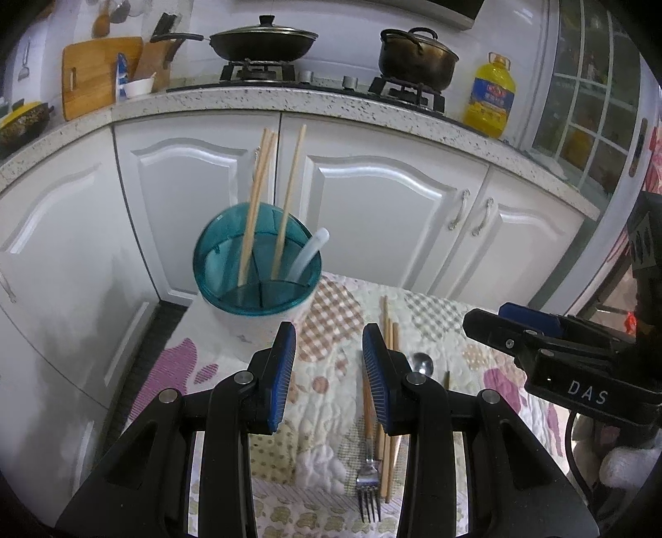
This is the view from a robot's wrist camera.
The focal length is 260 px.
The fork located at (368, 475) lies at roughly 7.5 inches from the camera.
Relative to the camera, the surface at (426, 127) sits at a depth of 15.0 inches.
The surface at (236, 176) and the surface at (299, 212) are 6.4 inches apart.
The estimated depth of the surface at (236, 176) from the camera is 19.4 inches.
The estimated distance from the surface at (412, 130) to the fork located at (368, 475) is 20.1 inches.
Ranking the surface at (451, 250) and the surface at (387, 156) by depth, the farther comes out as the surface at (451, 250).
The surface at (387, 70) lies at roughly 20.7 inches from the camera.
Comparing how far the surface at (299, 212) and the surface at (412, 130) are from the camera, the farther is the surface at (299, 212).
